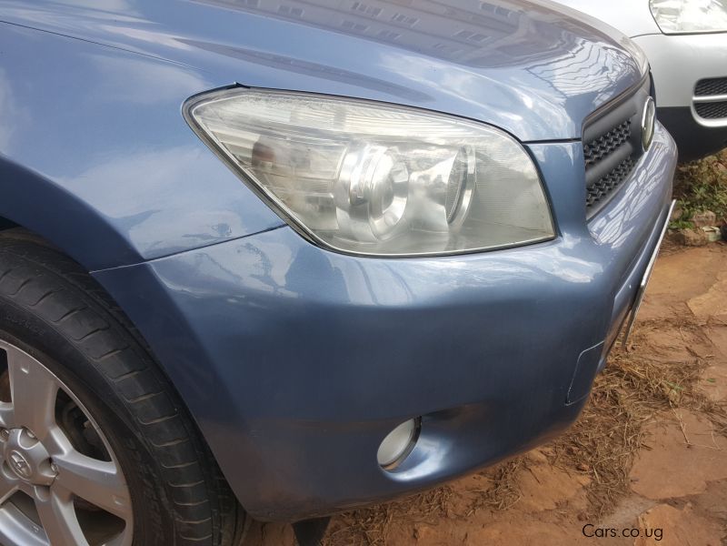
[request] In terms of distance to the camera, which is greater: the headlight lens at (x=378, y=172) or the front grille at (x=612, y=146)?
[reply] The front grille sits farther back.
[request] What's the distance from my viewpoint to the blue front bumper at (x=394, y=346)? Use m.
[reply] Roughly 1.553 m.
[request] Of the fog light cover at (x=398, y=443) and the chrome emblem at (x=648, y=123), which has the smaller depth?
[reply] Should be the fog light cover.
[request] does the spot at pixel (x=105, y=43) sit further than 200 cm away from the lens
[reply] No
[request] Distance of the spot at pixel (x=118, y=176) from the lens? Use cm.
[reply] It's 154.8 cm away.
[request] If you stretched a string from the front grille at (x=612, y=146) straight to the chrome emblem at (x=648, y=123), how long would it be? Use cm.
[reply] Looks like 21.1 cm.
